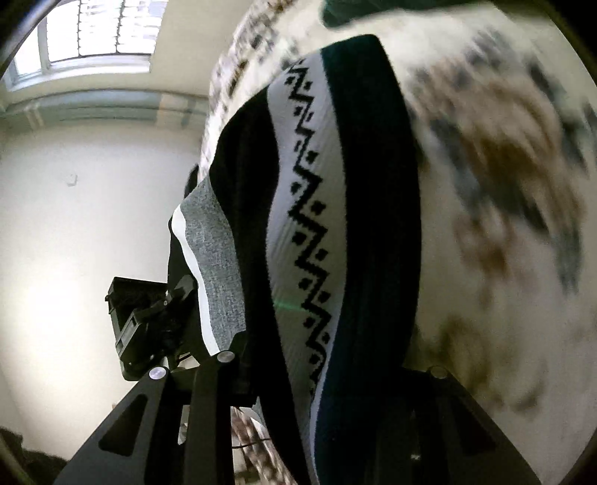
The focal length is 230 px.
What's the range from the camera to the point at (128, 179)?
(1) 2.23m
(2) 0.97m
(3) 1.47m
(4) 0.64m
3
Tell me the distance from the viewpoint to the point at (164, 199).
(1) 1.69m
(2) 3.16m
1
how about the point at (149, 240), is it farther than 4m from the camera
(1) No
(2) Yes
1
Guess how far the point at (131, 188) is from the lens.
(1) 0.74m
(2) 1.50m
2
